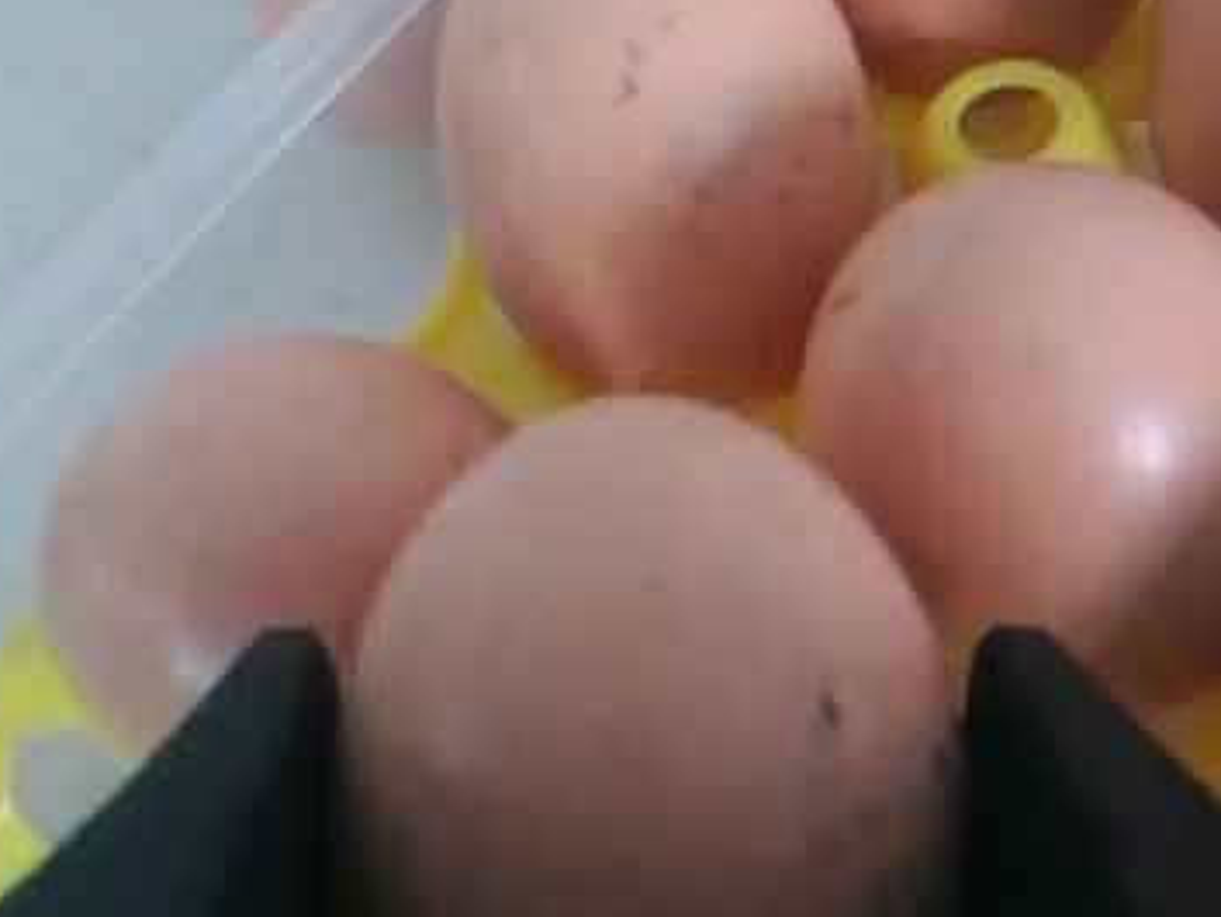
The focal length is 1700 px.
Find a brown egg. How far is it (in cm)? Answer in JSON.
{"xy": [648, 787], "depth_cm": 9.4}
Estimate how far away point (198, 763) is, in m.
0.097
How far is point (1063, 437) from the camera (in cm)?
12.3
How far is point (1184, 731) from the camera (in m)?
0.133
